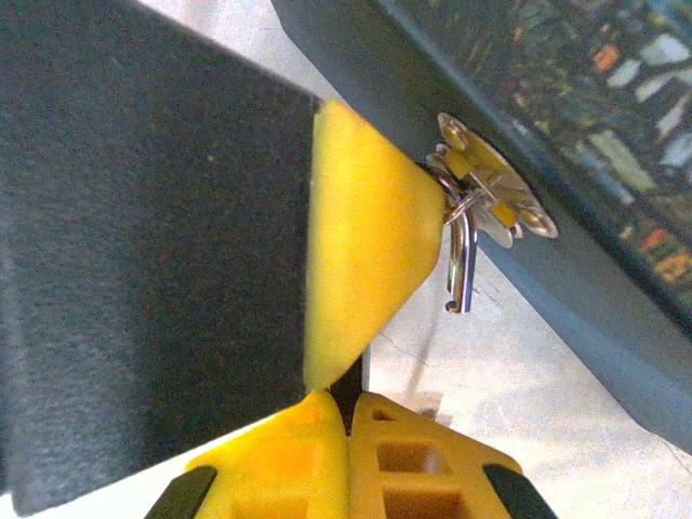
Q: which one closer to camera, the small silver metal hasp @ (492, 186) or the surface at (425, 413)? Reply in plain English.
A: It looks like the small silver metal hasp @ (492, 186) is nearer.
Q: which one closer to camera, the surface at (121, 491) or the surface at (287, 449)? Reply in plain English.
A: It looks like the surface at (287, 449) is nearer.
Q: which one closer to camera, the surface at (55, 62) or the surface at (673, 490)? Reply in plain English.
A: It looks like the surface at (55, 62) is nearer.
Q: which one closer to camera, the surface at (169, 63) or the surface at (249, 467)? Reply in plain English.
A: It looks like the surface at (169, 63) is nearer.
